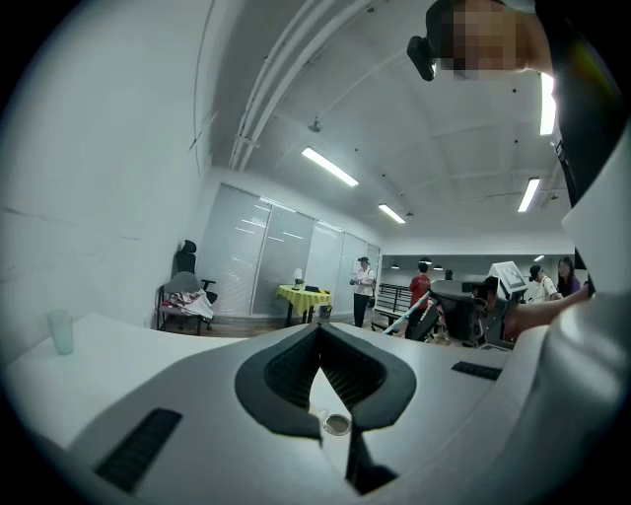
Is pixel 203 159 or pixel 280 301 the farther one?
pixel 280 301

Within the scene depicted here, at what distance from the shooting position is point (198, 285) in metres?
1.505

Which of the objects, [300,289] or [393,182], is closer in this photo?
[300,289]

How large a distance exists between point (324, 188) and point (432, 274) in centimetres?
661.5

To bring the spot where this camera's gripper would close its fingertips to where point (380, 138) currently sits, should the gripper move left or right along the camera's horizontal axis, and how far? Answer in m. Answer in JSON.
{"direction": "right", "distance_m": 1.191}

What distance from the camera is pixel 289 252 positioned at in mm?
3007

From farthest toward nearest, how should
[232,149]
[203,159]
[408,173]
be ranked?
[408,173] → [232,149] → [203,159]

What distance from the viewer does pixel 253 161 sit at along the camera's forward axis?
2529 millimetres

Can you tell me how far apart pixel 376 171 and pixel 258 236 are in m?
3.025

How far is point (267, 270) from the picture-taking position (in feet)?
8.962

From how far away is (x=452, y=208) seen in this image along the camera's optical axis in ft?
11.560

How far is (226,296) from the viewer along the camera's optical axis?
226.9 cm

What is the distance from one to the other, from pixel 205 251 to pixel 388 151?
12.640 ft

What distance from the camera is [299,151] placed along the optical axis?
8.637ft

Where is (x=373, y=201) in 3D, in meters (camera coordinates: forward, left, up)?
(4.064, -1.680, 1.475)

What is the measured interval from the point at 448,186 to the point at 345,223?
291.8 centimetres

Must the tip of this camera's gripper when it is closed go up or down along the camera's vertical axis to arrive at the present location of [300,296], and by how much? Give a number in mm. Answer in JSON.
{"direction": "down", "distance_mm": 610}

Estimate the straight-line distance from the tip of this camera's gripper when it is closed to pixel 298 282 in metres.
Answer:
2.438

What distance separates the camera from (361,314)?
9.532ft

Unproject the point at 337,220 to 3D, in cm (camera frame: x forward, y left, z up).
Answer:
(382.1, -57.8, 83.1)

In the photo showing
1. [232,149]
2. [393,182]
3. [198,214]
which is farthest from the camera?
[393,182]

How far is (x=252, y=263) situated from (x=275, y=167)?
74.53 inches

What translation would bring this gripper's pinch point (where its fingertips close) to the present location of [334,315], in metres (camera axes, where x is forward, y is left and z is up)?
(3.569, -0.489, -1.589)

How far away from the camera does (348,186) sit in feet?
11.869

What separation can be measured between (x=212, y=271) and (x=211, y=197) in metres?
1.237

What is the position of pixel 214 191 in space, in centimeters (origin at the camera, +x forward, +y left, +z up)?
(214.0, 171.4, 102.4)
